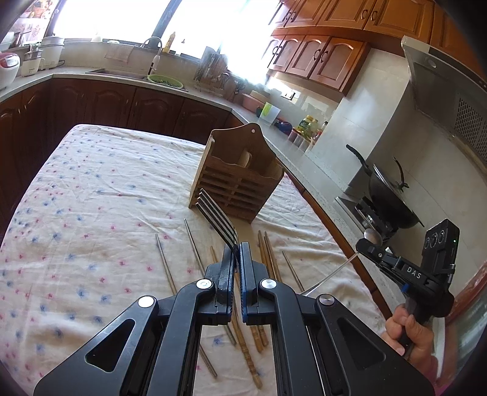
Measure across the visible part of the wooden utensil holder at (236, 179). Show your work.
Actual size ≈ 14.9 cm
Opposite edges: (201, 158), (278, 183)
Size in the image = √((278 − 201)² + (183 − 158)²) = 81 px
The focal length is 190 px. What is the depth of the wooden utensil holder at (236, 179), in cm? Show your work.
Distance = focal length × actual size ÷ size in the image = 190 × 14.9 ÷ 81 = 35.0 cm
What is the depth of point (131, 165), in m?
0.377
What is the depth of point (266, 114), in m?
1.273
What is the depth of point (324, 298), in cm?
6.1
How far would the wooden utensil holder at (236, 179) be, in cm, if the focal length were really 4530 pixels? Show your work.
Distance = focal length × actual size ÷ size in the image = 4530 × 14.9 ÷ 81 = 833.3 cm
